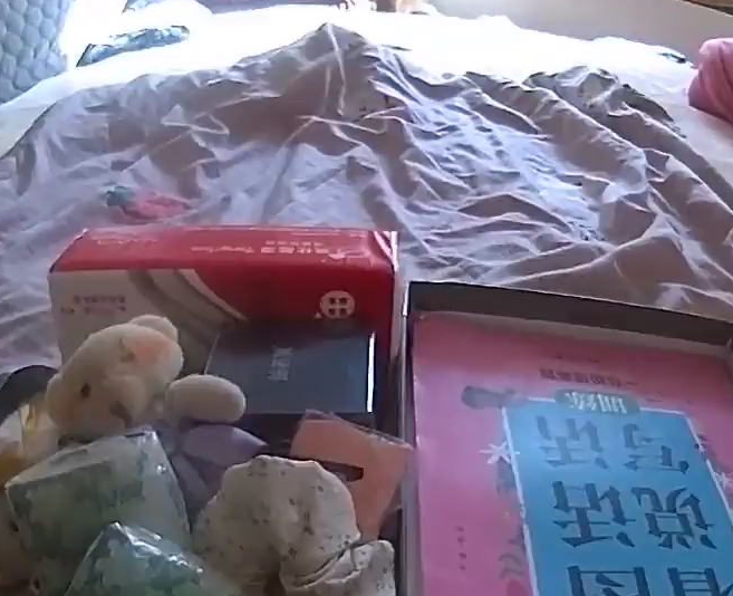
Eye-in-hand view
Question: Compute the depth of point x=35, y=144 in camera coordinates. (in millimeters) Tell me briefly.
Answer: In this image, the depth of point x=35, y=144 is roughly 664 mm.

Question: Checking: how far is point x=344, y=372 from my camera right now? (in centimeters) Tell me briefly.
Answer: Along the camera's viewing axis, point x=344, y=372 is 28.7 cm out.

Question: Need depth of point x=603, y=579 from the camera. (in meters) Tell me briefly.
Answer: Point x=603, y=579 sits 0.261 m from the camera.

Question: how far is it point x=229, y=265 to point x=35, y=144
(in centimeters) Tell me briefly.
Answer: The real-world distance between point x=229, y=265 and point x=35, y=144 is approximately 46.6 cm.

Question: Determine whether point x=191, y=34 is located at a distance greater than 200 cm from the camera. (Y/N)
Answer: N

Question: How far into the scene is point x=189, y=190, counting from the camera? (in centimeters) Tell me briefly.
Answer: The range from the camera to point x=189, y=190 is 62.9 cm.

